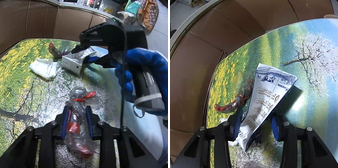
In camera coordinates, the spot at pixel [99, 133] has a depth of 64 mm.
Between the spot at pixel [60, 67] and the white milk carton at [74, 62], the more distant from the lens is the spot at pixel [60, 67].
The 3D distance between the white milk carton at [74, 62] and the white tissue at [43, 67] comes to 73 mm.
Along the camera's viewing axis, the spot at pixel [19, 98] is 110 mm out.
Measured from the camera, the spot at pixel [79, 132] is 97 mm away.
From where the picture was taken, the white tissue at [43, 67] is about 163 mm away.
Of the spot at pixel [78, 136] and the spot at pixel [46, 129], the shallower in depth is the spot at pixel [46, 129].
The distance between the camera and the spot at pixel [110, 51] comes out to 134 mm.
